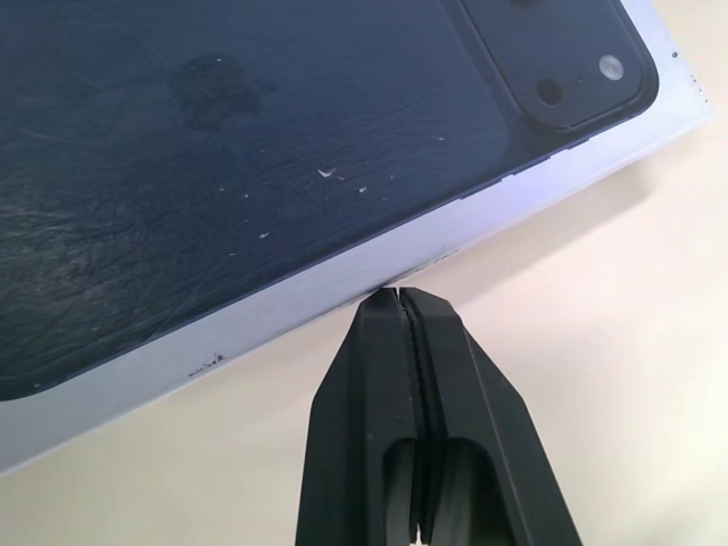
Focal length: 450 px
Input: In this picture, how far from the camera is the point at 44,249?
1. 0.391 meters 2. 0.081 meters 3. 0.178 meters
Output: 2
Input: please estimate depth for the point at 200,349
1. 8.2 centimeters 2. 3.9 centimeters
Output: 1
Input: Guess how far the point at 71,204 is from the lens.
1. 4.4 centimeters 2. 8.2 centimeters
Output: 2
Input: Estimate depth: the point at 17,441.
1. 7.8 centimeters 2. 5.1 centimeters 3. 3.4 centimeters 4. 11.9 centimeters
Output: 1
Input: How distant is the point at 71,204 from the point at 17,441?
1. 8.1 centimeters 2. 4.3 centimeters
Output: 2
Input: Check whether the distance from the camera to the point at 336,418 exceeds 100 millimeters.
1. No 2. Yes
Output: 1
